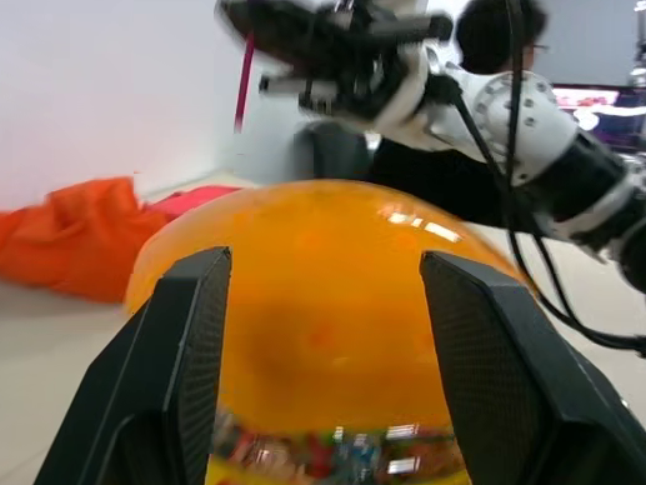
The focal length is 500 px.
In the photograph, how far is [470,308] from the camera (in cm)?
8.0

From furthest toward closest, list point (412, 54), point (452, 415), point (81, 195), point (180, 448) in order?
point (81, 195) > point (412, 54) > point (452, 415) > point (180, 448)

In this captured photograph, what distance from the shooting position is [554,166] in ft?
1.039

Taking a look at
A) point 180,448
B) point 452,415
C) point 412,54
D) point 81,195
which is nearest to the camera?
point 180,448

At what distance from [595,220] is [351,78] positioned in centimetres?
18.6

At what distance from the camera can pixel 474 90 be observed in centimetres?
30.4

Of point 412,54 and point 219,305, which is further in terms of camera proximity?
point 412,54

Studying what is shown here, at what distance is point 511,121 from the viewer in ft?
0.977

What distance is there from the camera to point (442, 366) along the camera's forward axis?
95 mm

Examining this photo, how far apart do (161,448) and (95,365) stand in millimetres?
14

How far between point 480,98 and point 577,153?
0.071m

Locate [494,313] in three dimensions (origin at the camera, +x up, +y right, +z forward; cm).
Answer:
(-1.0, 2.5, 7.3)

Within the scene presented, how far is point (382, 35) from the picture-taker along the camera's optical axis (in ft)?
0.785

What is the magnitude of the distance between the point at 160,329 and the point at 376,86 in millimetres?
223

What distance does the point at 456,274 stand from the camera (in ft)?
0.289

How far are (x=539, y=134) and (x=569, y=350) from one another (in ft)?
0.894

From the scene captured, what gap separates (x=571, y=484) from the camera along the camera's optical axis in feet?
0.211

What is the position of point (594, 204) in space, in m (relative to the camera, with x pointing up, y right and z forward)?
(0.024, 0.171, 0.321)

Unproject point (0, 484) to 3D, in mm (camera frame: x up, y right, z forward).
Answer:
(-149, -197, 289)

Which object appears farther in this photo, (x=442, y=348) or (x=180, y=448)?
(x=442, y=348)

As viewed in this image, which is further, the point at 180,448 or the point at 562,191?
the point at 562,191

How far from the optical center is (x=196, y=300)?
7.2 centimetres

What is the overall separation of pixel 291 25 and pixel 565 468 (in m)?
0.221
